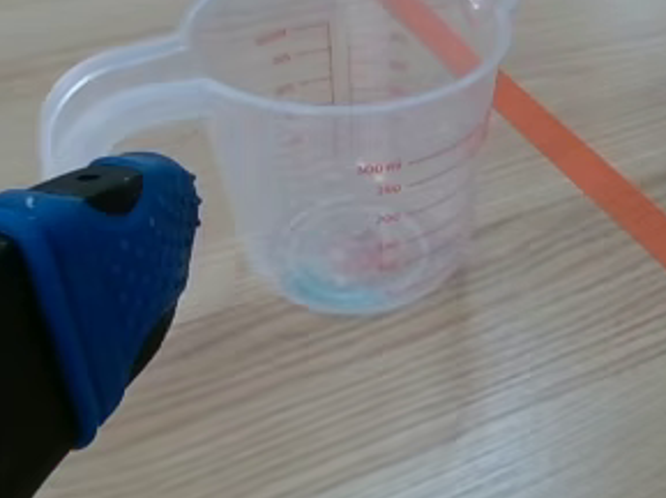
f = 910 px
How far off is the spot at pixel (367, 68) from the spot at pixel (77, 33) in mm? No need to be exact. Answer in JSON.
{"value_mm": 192}

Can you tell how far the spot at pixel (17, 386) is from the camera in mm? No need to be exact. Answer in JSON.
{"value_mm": 90}

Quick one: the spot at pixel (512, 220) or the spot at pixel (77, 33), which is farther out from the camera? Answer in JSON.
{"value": "spot at pixel (77, 33)"}

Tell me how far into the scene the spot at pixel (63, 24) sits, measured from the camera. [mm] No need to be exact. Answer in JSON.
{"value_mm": 448}

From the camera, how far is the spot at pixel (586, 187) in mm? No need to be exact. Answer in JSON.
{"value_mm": 336}

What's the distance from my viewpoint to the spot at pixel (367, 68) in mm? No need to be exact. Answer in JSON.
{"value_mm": 306}

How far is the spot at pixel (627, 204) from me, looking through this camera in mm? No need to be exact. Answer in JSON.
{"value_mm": 328}

